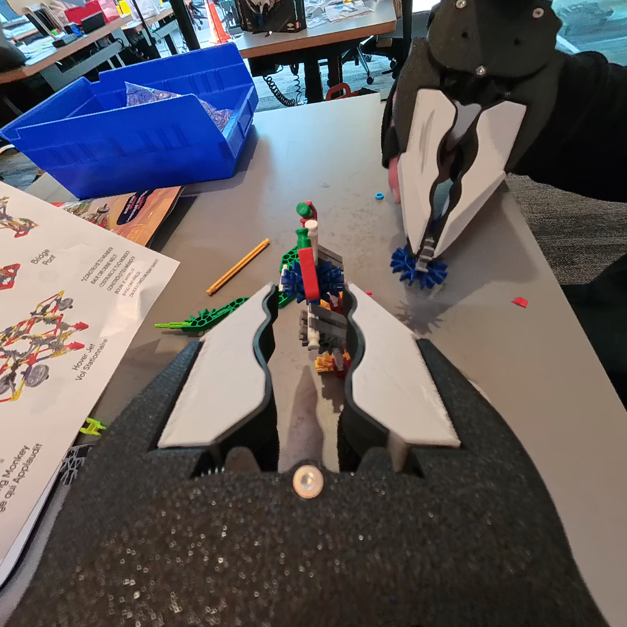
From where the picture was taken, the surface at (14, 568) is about 0.16 metres away.
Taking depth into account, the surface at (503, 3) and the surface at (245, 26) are 1.85 metres apart.
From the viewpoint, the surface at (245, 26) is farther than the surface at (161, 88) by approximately 0.92 metres.
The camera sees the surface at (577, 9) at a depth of 2.57 metres.
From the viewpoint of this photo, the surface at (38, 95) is 1.51 metres away.
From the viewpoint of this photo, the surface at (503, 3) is 0.16 metres away.
